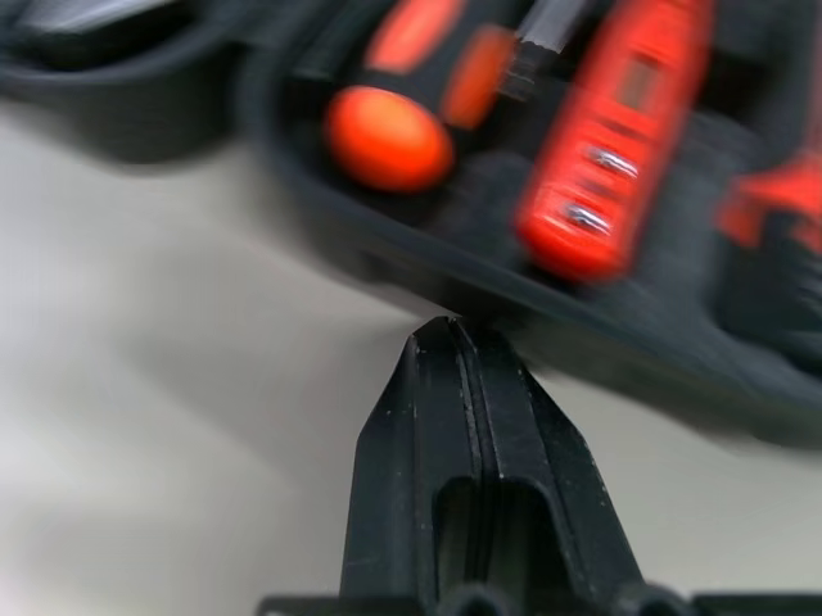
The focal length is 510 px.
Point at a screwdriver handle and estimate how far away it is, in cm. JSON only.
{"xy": [385, 134], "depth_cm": 9.2}
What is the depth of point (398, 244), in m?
0.073
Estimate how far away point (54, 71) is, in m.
0.098
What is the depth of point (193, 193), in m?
0.116
